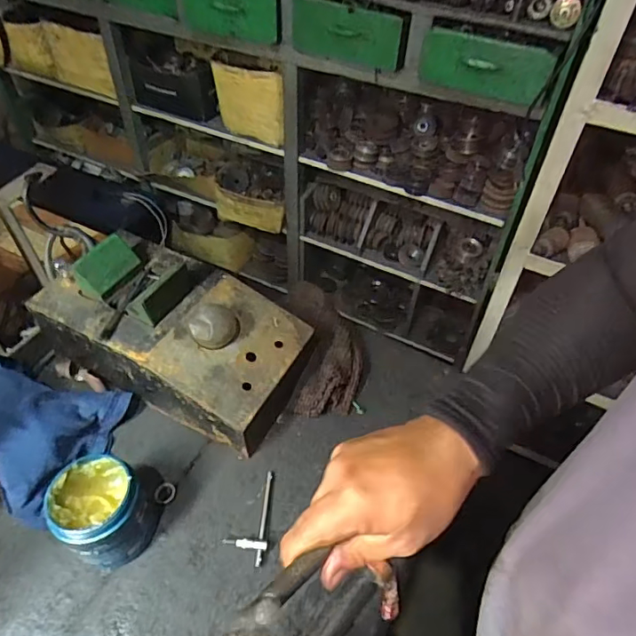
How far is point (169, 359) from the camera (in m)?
0.625
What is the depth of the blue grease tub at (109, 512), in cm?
55.6
